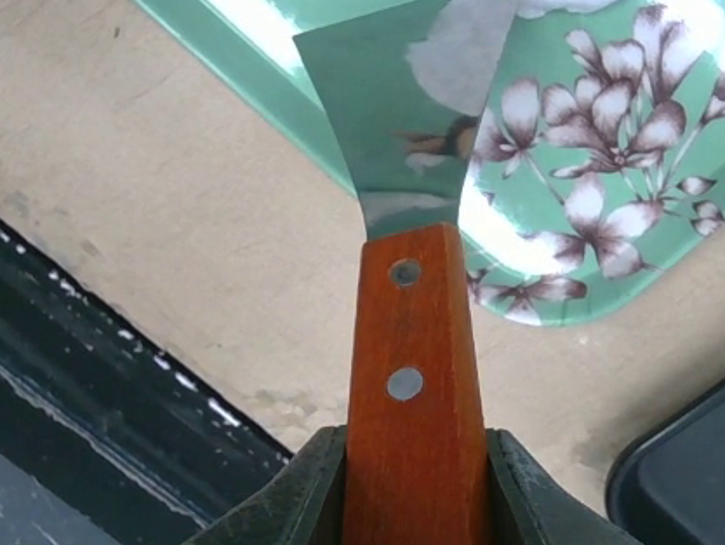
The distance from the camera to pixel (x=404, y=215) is 19.7 centimeters.
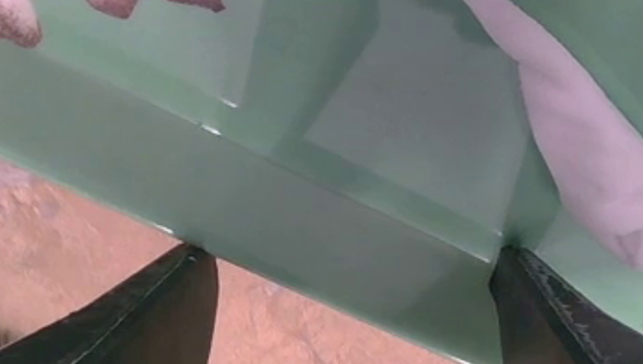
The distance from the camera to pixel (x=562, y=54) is 11.5 centimeters.
